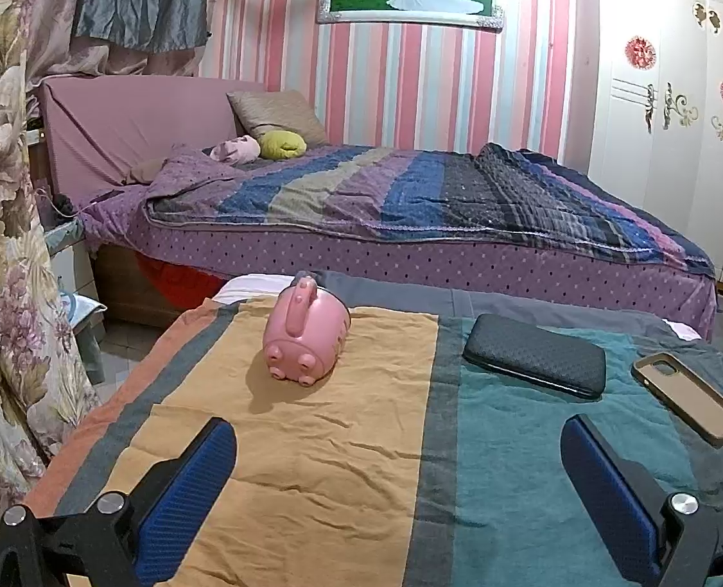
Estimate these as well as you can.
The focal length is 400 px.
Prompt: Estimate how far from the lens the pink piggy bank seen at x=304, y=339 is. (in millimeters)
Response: 336

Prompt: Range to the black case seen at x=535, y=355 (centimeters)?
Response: 37.3

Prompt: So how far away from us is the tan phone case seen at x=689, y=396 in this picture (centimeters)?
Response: 31.0

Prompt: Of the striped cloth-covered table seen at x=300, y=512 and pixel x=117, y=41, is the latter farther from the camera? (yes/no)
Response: Yes.

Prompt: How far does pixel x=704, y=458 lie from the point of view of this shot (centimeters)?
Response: 23.5

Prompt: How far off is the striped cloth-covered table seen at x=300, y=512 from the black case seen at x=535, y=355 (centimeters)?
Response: 27.3

